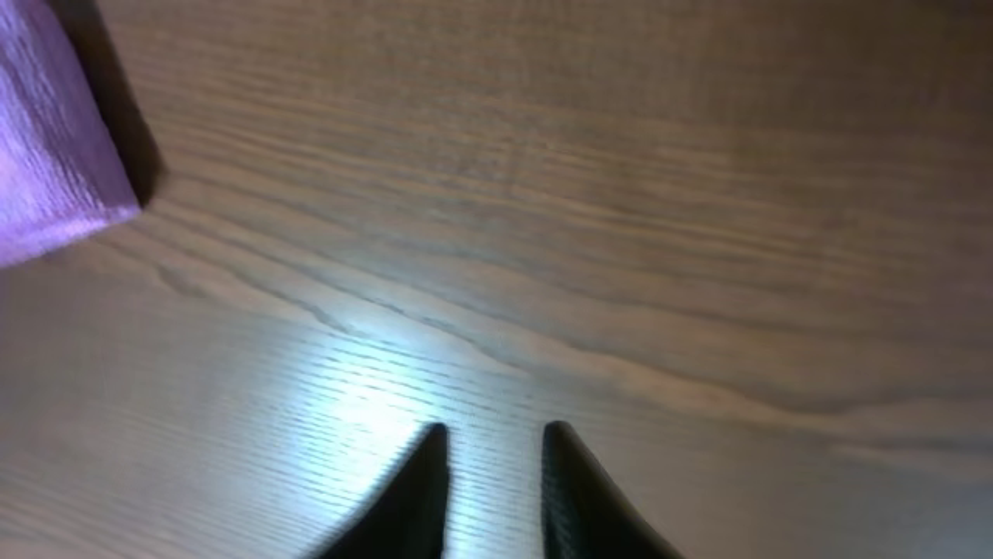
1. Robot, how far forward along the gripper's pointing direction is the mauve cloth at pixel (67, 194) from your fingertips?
151 millimetres
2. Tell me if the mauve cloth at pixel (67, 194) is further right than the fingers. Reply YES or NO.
NO
